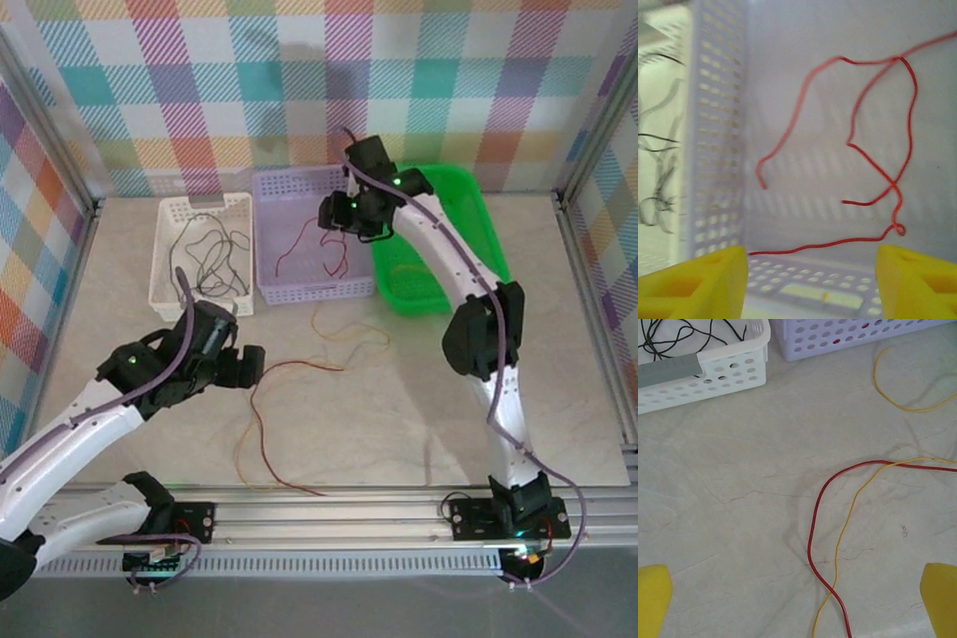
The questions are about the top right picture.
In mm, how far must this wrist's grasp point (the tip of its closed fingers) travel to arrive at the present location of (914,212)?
172

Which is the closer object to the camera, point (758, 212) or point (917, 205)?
point (917, 205)

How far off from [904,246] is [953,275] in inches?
7.13

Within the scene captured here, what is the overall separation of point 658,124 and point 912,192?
352mm

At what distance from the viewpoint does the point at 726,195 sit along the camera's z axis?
0.936 ft

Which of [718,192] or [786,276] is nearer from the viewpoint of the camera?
[786,276]

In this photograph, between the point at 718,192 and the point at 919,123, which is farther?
the point at 718,192

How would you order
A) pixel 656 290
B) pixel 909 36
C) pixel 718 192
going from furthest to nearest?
pixel 718 192 > pixel 909 36 > pixel 656 290

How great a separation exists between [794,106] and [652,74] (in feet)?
0.81

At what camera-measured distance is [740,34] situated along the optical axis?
1.023ft

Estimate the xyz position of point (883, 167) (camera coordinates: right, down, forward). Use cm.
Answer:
(8.2, 0.7, 24.5)

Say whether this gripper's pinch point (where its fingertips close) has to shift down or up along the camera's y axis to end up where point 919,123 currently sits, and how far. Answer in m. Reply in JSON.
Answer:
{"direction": "up", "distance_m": 0.068}

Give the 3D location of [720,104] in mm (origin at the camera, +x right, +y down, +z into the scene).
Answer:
(-82, -59, 282)

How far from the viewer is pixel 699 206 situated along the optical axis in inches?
9.99

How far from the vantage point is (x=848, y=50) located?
266mm

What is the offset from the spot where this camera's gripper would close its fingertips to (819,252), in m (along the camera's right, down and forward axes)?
(0.018, 0.061, 0.176)

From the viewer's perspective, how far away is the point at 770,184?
29.9 cm

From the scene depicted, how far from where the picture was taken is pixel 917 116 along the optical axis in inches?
9.20

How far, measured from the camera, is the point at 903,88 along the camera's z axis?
0.789 feet

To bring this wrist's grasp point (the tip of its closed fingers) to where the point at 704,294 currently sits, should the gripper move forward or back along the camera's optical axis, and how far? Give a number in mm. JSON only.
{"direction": "back", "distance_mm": 30}

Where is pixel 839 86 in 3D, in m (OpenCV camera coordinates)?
(0.044, -0.075, 0.269)

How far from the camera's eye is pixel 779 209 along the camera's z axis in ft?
0.96

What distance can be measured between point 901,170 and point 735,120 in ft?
0.61

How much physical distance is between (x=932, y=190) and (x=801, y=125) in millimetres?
145

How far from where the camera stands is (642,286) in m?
0.07

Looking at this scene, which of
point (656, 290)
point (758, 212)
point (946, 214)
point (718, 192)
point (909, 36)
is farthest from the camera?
point (758, 212)

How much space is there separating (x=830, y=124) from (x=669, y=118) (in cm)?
24.5
